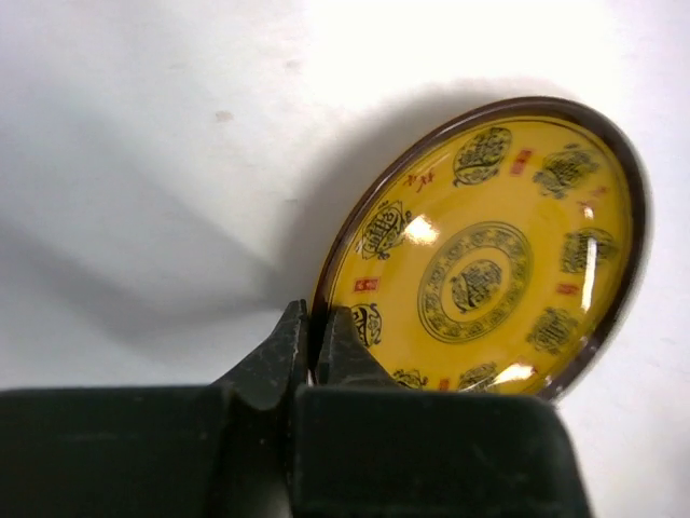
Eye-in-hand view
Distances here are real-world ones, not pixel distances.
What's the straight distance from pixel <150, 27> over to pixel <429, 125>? 3.4 in
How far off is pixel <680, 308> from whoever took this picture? 9.0 in
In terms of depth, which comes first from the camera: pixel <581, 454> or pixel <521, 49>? pixel <581, 454>
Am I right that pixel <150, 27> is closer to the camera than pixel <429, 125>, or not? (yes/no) yes
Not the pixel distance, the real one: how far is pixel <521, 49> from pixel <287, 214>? 3.8 in
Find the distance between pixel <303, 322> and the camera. 5.0 in
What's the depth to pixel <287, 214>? 5.5 in
